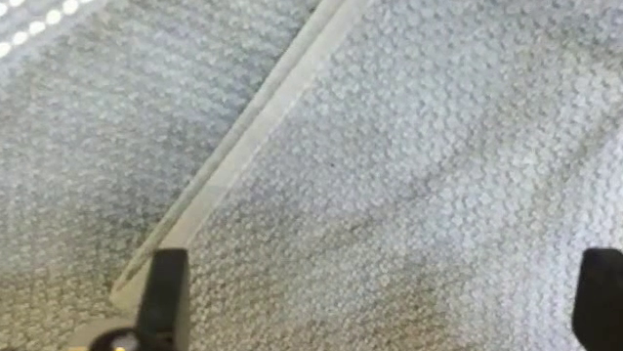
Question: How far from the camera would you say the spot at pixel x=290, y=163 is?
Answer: 22cm

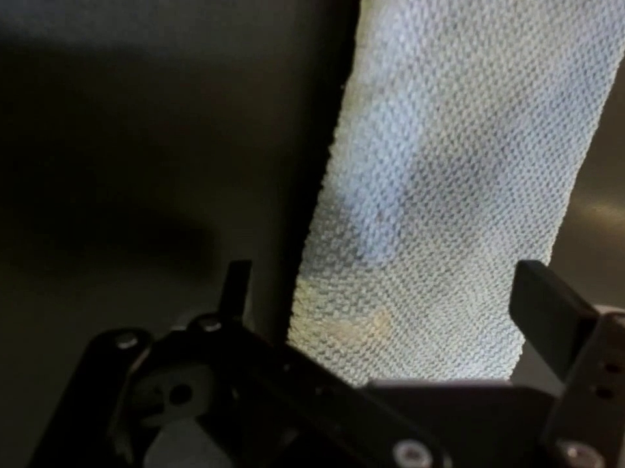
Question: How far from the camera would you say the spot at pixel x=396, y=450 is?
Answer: 7cm

